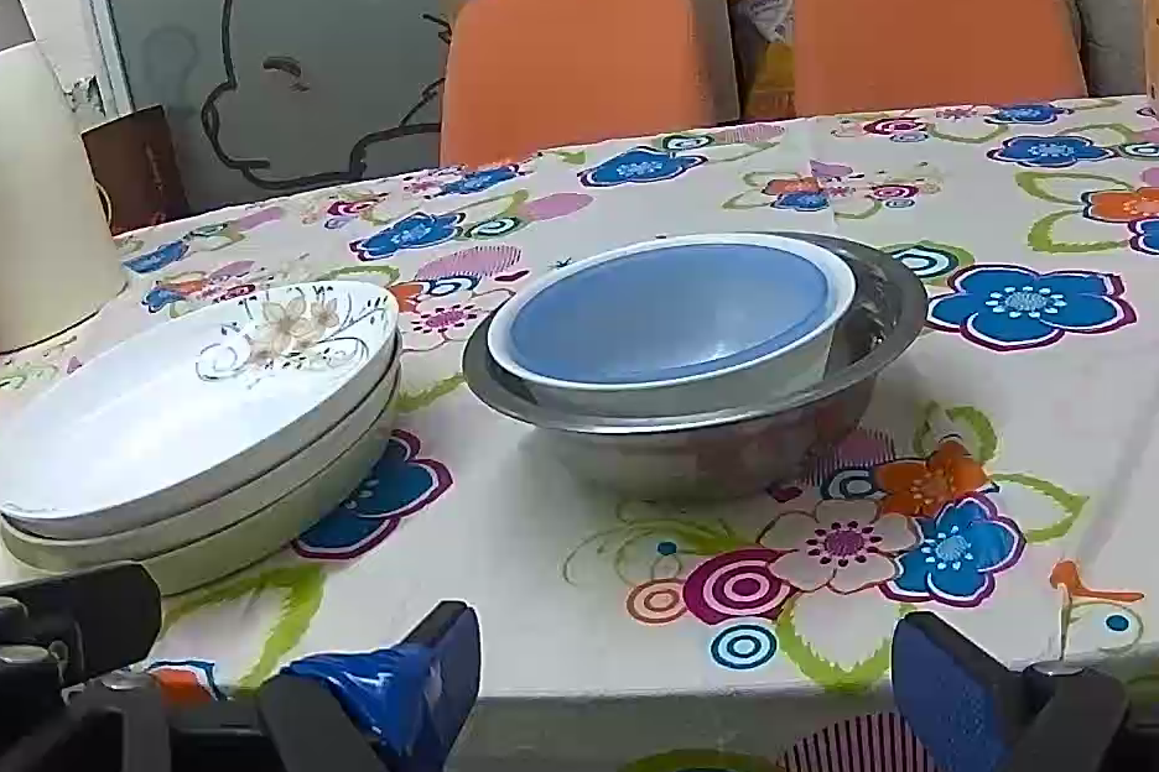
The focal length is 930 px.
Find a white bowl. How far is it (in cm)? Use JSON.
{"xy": [679, 322], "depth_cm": 32.9}
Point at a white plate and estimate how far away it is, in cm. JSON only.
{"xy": [217, 395], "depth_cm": 35.4}
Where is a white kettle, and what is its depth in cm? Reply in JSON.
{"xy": [11, 193], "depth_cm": 48.7}
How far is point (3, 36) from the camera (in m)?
0.468
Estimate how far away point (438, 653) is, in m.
0.112
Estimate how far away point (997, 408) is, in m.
0.292
